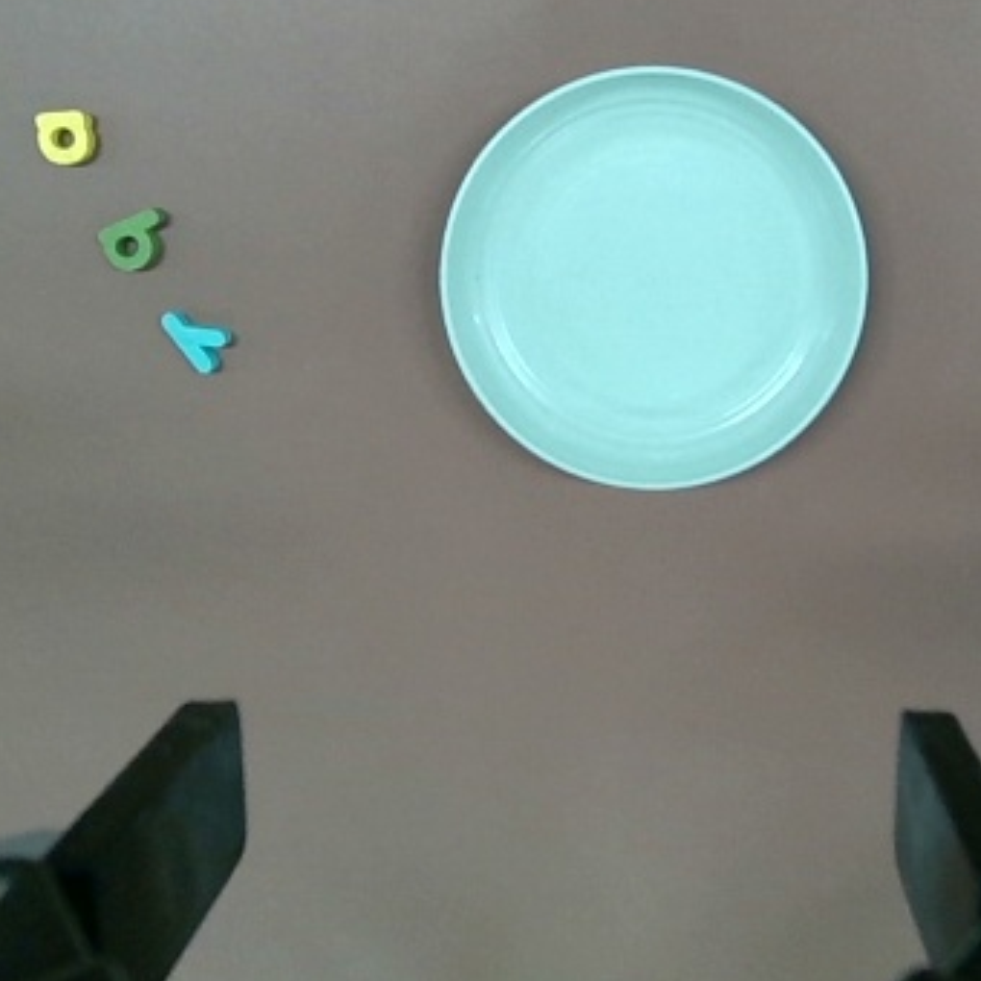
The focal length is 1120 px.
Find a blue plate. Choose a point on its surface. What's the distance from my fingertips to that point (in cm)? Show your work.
Where the fingertips would meet: at (580, 734), depth ≈ 16.4 cm
Blue plate: at (656, 272), depth ≈ 53.8 cm
Ahead = object depth - fingertip depth = 53.8 - 16.4 = 37.4 cm
Right of the fingertips ≈ 1.2 cm
Down from the fingertips ≈ -8.6 cm
Straight-line distance = sqrt(ahead^2 + right^2 + down^2) = sqrt(37.4^2 + 1.2^2 + (-8.6)^2) = 38.4 cm
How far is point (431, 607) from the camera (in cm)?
57.4
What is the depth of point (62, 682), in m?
0.587
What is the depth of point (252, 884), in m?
0.603
